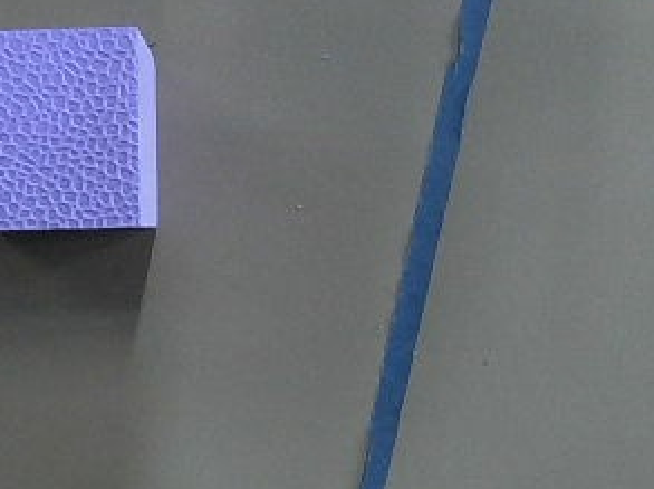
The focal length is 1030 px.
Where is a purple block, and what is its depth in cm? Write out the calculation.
Location: (50, 108)
Edge pixels: (48, 31), (51, 229)
Apparent span = √((51 − 48)² + (229 − 31)²) = 198 px
Real span ≈ 6.1 cm
Depth = focal length × real span / apparent span = 1030 × 6.1 / 198 = 31.7 cm
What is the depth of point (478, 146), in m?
0.362
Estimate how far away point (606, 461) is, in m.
0.361
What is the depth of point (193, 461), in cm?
37.0
